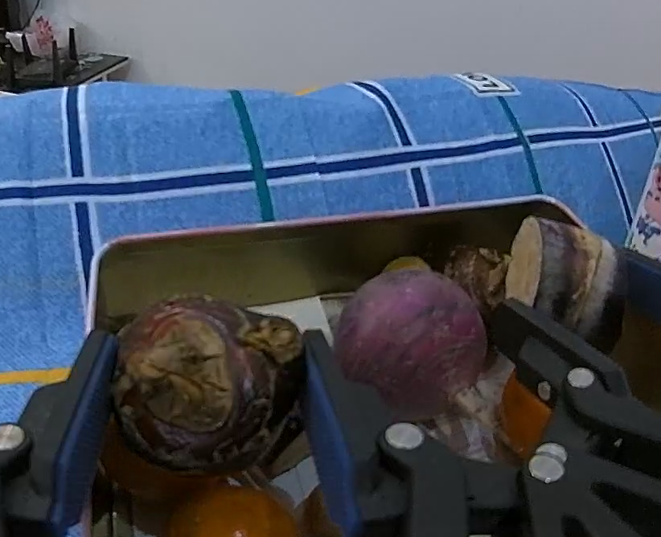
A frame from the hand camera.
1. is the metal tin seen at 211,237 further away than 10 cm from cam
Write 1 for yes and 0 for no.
1
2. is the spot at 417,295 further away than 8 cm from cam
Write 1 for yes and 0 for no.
1
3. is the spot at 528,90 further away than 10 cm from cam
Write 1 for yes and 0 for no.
1
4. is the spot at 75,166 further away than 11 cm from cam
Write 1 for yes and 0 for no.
1
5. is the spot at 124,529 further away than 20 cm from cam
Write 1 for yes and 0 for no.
0
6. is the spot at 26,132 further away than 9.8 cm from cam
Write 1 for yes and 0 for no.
1
